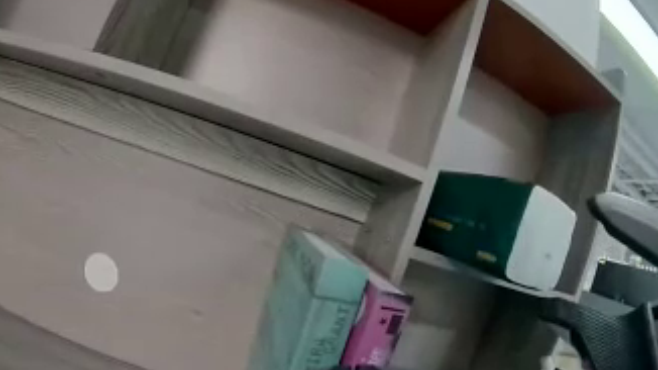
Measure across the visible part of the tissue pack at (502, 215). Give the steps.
True size ~ 7.3 cm
Edges: (484, 272), (514, 179)
Size in the image = sqrt((514 - 484)**2 + (272 - 179)**2) = 98 px
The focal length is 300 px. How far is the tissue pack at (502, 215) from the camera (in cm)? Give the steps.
Distance from the camera = focal length * true size / size in the image = 300 * 7.3 / 98 = 22.3 cm
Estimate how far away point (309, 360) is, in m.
0.210
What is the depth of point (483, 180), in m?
0.238
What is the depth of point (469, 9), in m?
0.261
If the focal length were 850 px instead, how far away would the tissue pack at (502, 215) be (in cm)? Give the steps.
Distance from the camera = focal length * true size / size in the image = 850 * 7.3 / 98 = 63.3 cm
